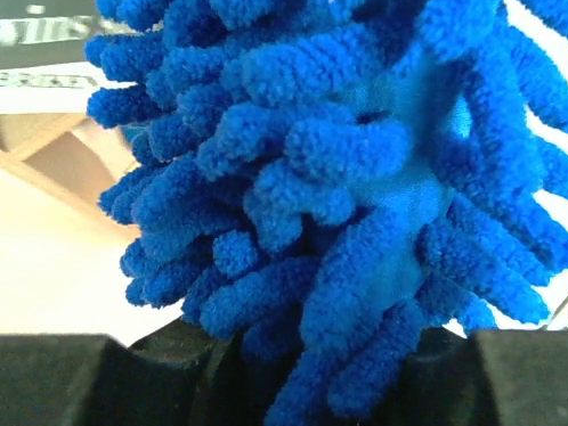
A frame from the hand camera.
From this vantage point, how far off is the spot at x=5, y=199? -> Approx. 54.3 centimeters.
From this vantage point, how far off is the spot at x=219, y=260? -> Approx. 8.6 centimeters.
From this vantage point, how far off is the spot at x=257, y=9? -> Approx. 7.0 centimeters.
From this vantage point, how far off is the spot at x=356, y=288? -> Approx. 7.1 centimeters.
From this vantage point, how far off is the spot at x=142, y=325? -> Approx. 48.2 centimeters.
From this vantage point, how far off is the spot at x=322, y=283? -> Approx. 7.3 centimeters.
